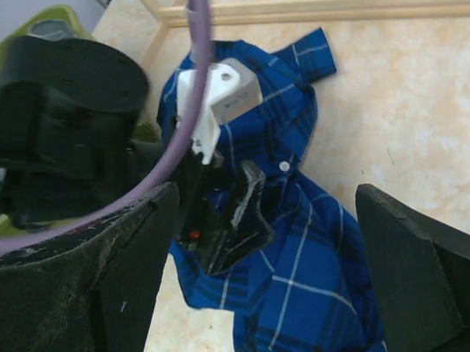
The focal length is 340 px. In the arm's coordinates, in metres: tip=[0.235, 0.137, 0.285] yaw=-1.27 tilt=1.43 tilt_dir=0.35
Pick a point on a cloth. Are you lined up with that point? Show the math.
Cloth: at (298, 294)
Where the gripper would land if lowered straight down: (358, 284)
Error right in the image ≈ -0.046 m
Error up in the image ≈ -0.015 m
Image right, in the arm's axes = (cos(yaw), sin(yaw)) = (cos(-1.27), sin(-1.27)) = (0.296, -0.955)
Image up, in the arm's axes = (-sin(yaw), cos(yaw)) = (0.955, 0.296)
Move = error right * image right + error up * image up = -0.046 * (0.296, -0.955) + (-0.015) * (0.955, 0.296) = (-0.028, 0.039) m
New position = tip + move = (0.235, 0.137) + (-0.028, 0.039) = (0.207, 0.176) m
Distance to move = sqrt((-0.028)^2 + 0.039^2) = 0.048 m
Lined up (within 0.02 m)? 0.048 >= 0.02, so no
